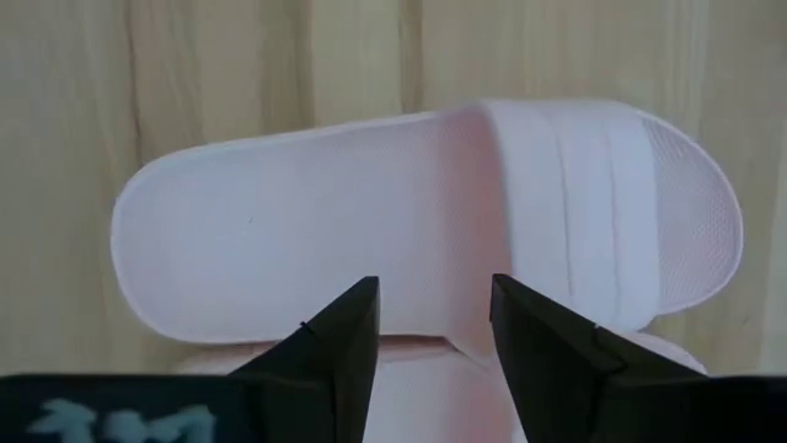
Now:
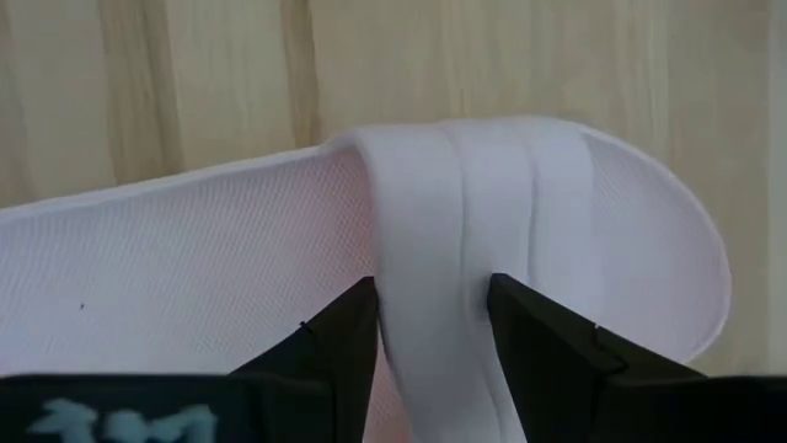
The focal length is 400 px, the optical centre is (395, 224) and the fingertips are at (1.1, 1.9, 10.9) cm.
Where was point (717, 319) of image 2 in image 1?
[728, 271]
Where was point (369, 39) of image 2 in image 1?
[466, 26]
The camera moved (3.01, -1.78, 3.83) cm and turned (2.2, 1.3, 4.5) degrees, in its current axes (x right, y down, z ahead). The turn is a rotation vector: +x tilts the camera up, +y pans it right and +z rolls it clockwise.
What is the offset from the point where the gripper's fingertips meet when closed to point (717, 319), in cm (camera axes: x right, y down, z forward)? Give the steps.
Same point in image 1: (728, 271)
Lens distortion: small
Corrected for the turn = (728, 271) rotated by (-2.2, -1.3, -4.5) degrees = (717, 260)
Parallax in y = 260 − 319 = -59 px
Pixels from centre = 260 − 224 = 36 px
Depth = (focal length × move down − pixels from centre × move ahead) ÷ parallax = (400 × (-1.78) − 36 × 3.83) ÷ (-59) = (-712 − 137.88) ÷ (-59) = -849.88 ÷ (-59) = 14.4 cm
Right of the camera ≈ 11.8 cm
Down from the camera ≈ 3.5 cm
Offset = (right, down, depth) − fingertips = (11.8, 3.5, 14.4) − (1.1, 1.9, 10.9) = (10.7, 1.6, 3.5) cm
Is that point where the fingertips would close? no
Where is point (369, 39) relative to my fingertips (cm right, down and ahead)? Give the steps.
Same point in image 1: (466, 26)
Lens distortion: small
Corrected for the turn = (466, 26) rotated by (-2.2, -1.3, -4.5) degrees = (441, 41)
Parallax in x = 441 − 369 = 72 px
Pixels from centre = 441 − 395 = 46 px
Depth = (focal length × move right − pixels from centre × move ahead) ÷ parallax = (400 × 3.01 − 46 × 3.83) ÷ 72 = (1204 − 176.18) ÷ 72 = 1027.82 ÷ 72 = 14.3 cm
Right of the camera = (x − centre x) × depth ÷ focal length = (369 − 395) × 14.3 ÷ 400 = -0.9 cm
Down from the camera = (y − centre y) × depth ÷ focal length = (39 − 224) × 14.3 ÷ 400 = -6.6 cm
Offset = (right, down, depth) − fingertips = (-0.9, -6.6, 14.3) − (1.1, 1.9, 10.9) = (-2.0, -8.5, 3.4) cm
Is that point where the fingertips would close? no
